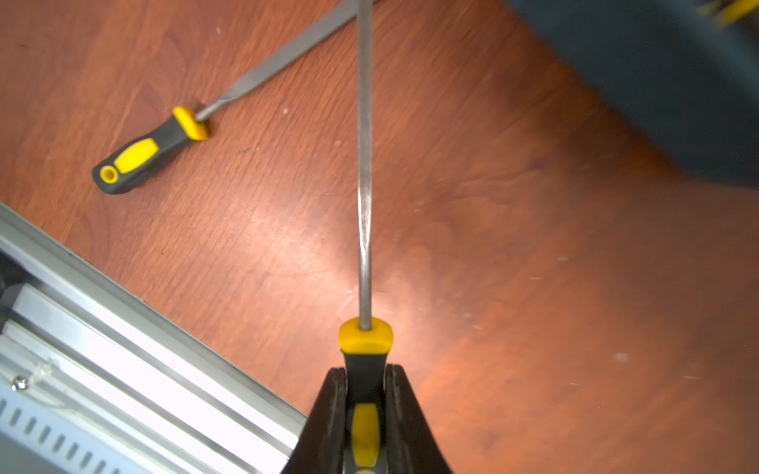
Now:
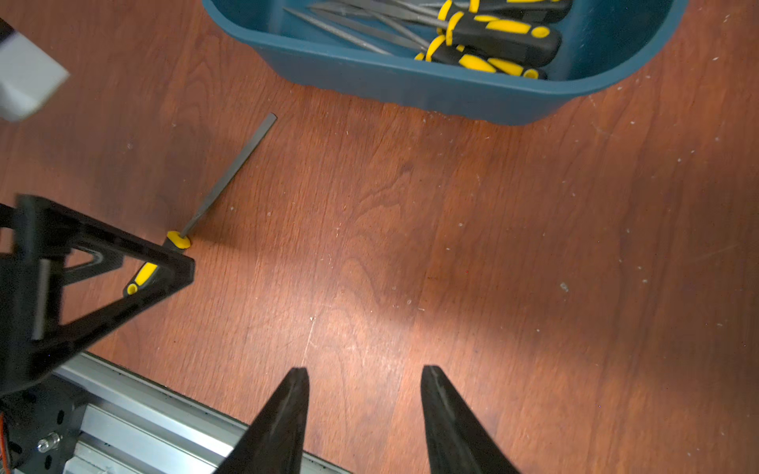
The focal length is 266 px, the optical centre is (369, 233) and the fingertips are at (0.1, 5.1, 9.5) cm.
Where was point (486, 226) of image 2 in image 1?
[587, 272]
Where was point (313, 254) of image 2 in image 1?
[378, 221]
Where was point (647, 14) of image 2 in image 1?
out of view
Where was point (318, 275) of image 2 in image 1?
[375, 247]
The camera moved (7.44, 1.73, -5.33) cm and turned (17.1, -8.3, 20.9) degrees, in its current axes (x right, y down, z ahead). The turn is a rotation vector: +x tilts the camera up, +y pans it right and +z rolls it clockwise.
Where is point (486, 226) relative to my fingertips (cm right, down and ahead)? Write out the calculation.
Same point in image 1: (587, 272)
Lens distortion: small
Without the rotation = (587, 272) rotated by (-17.1, 8.3, -20.9) degrees = (689, 261)
Shift in x = 689 - 486 = 203 px
Pixels from centre = 689 - 369 = 320 px
Depth = (focal length × move right - pixels from centre × move ahead) / shift = (266 × 7.44 - 320 × (-5.33)) / 203 = (1979.04 - (-1705.6)) / 203 = 3684.64 / 203 = 18.2 cm
Right of the camera = (x - centre x) × depth / focal length = (486 - 369) × 18.2 / 266 = 8.0 cm
Down from the camera = (y - centre y) × depth / focal length = (226 - 233) × 18.2 / 266 = -0.5 cm
From the fingertips = (right, down, depth) - fingertips = (8.0, -0.5, 18.2) - (0.1, 5.1, 9.5) = (7.9, -5.6, 8.7) cm
If I closed now, would that point be between the fingertips? no
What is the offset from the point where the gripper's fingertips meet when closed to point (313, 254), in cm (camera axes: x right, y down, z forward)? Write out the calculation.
Same point in image 1: (378, 221)
Lens distortion: small
Without the rotation = (378, 221) rotated by (-17.1, 8.3, -20.9) degrees = (427, 291)
Shift in x = 427 - 313 = 114 px
Pixels from centre = 427 - 369 = 58 px
Depth = (focal length × move right - pixels from centre × move ahead) / shift = (266 × 7.44 - 58 × (-5.33)) / 114 = (1979.04 - (-309.14)) / 114 = 2288.18 / 114 = 20.1 cm
Right of the camera ≈ -4.2 cm
Down from the camera ≈ 1.4 cm
From the fingertips = (right, down, depth) - fingertips = (-4.2, 1.4, 20.1) - (0.1, 5.1, 9.5) = (-4.3, -3.7, 10.6) cm
If I closed now, would that point be between the fingertips? no
